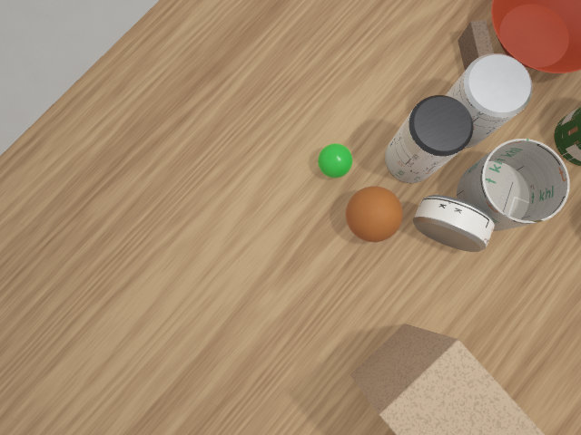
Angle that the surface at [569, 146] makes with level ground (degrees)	90
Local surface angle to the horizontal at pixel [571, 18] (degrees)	55
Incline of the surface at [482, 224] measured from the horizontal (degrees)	27
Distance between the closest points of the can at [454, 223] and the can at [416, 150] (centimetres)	2.6
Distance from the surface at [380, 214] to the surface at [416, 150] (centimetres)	7.9
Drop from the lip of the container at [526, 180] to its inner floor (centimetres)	7.3
